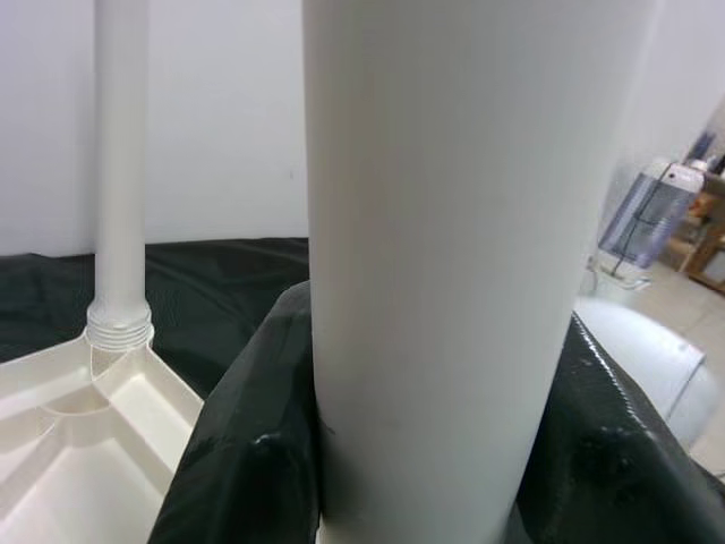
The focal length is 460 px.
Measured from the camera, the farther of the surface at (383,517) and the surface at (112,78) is the surface at (112,78).
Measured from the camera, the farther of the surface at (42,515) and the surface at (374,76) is the surface at (42,515).
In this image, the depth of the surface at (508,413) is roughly 2.2 in.
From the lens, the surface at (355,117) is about 2.2 in away.
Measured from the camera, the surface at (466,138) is 2.1 in away.
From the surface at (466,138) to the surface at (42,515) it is 12.7 in.
